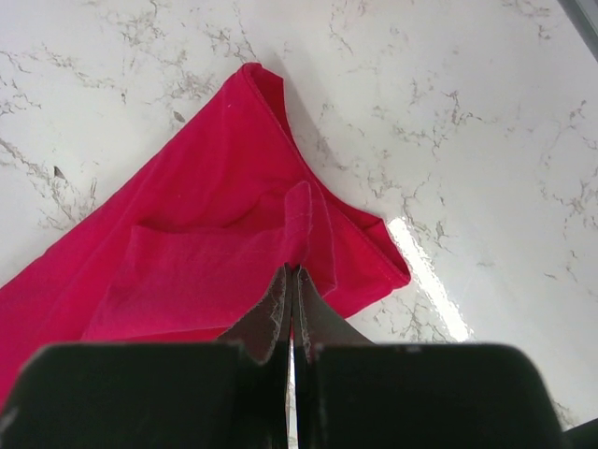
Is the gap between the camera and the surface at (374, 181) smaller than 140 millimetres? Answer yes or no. no
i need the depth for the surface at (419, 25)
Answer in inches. 10.5 inches or so.
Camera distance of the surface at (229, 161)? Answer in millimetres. The surface at (229, 161) sits about 283 millimetres away.
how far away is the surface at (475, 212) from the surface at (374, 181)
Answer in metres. They're about 0.077 metres apart.
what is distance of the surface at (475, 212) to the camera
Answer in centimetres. It's roughly 26.6 centimetres from the lens.
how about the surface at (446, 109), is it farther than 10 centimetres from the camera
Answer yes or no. yes
